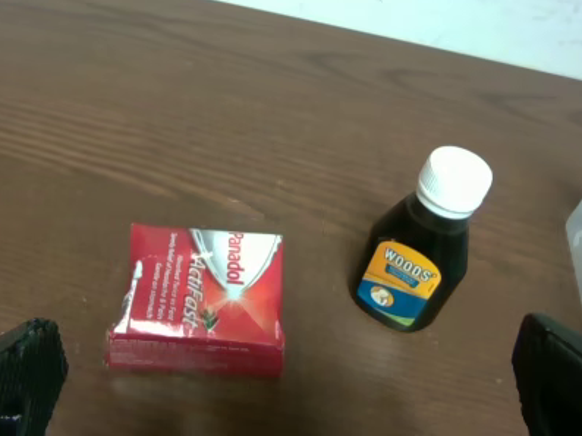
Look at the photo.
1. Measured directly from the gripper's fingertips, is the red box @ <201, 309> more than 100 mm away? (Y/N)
Y
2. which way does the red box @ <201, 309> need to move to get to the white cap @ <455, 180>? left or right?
right
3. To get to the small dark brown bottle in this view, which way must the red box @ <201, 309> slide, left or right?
right
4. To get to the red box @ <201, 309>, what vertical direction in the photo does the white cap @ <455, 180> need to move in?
down
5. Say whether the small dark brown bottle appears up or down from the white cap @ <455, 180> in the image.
down
